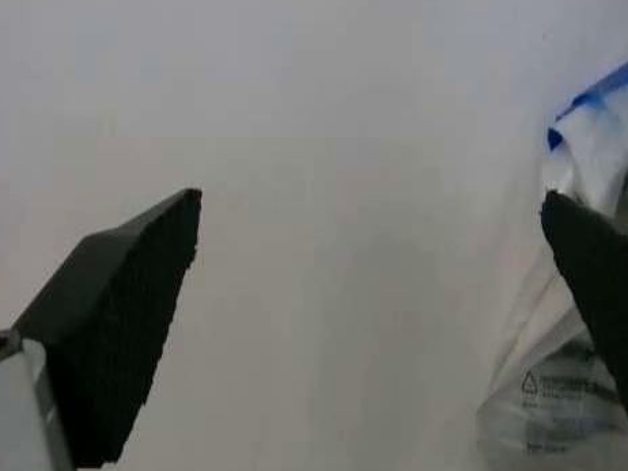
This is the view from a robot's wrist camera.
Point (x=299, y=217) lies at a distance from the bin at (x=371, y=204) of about 82 millimeters.
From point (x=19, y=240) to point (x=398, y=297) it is 478 millimeters.
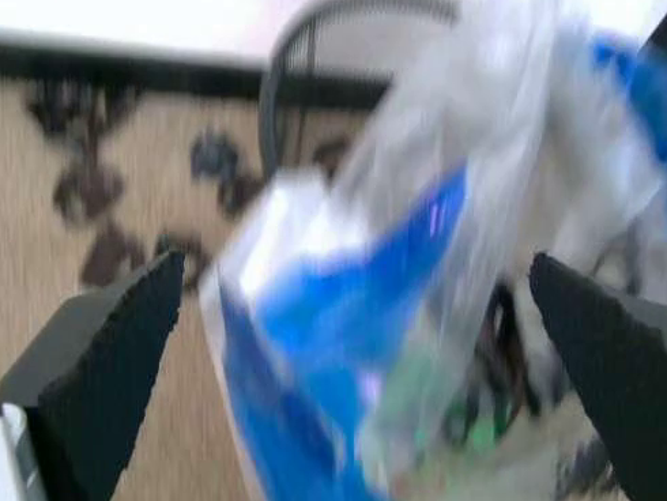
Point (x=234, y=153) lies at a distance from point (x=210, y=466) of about 294 millimeters.
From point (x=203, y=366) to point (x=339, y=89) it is 344 millimeters.
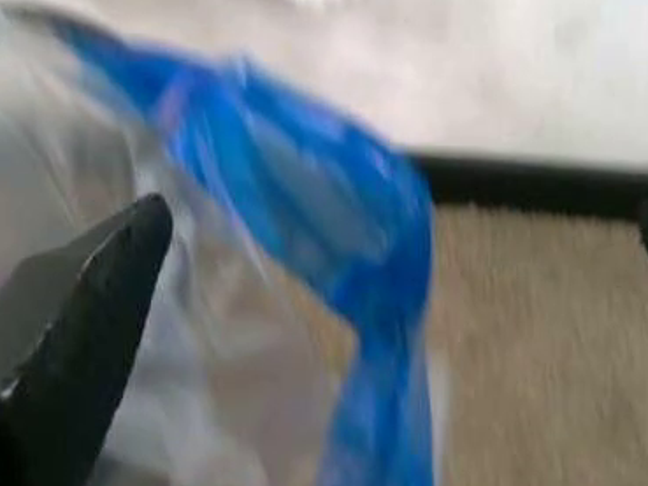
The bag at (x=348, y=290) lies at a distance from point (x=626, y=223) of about 477 millimeters.
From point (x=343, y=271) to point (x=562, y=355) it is 366 millimeters.
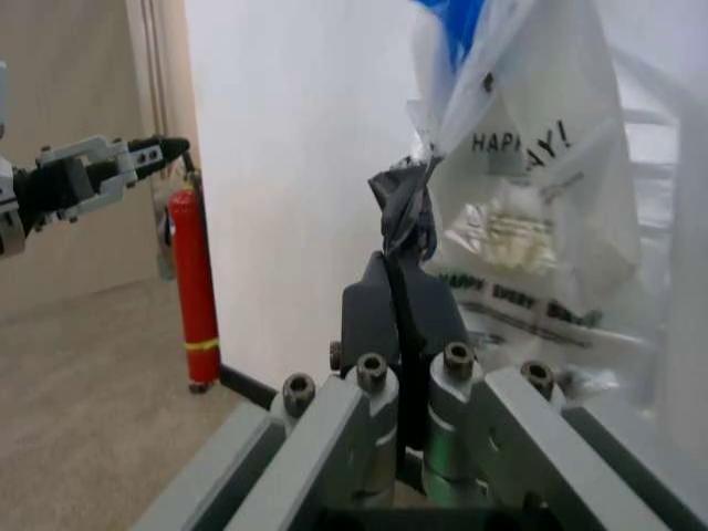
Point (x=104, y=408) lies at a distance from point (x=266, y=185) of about 663 millimeters.
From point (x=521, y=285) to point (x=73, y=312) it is 1991 millimeters.
